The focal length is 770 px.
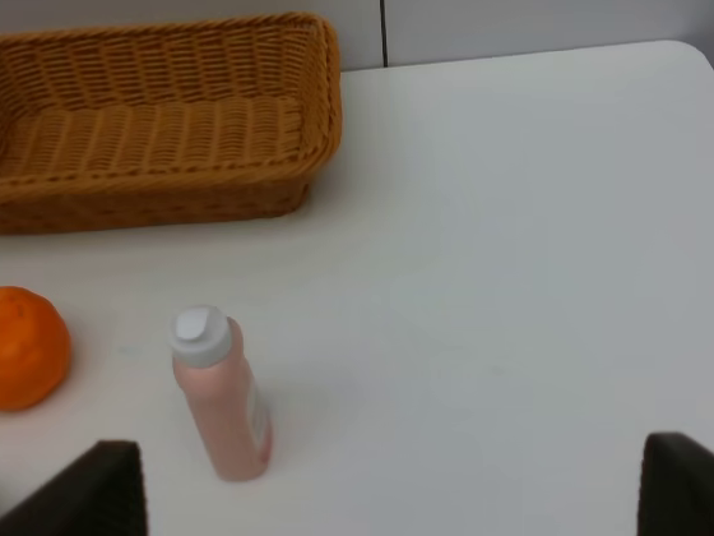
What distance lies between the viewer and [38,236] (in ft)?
1.83

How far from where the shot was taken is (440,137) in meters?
0.61

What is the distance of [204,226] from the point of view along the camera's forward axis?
557 millimetres

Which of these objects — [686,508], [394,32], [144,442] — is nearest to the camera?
[686,508]

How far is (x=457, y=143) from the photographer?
0.61 metres

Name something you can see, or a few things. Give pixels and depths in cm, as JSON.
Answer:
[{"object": "pink bottle", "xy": [223, 403], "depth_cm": 36.1}]

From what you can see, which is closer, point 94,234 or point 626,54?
point 94,234

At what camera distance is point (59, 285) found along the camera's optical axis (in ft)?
1.72

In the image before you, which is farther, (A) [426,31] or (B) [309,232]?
(A) [426,31]

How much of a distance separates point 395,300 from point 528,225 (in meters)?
0.12

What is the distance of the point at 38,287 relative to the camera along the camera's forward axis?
52.4 centimetres

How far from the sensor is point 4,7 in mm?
629

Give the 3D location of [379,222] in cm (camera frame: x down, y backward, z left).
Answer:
(-3.2, -55.2, -1.6)

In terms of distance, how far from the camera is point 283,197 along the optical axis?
0.54m

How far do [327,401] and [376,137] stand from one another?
25.0cm

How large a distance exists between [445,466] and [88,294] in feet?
0.86

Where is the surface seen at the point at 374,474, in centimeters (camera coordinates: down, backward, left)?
(11.1, -41.7, -0.9)

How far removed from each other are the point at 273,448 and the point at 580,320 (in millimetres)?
203
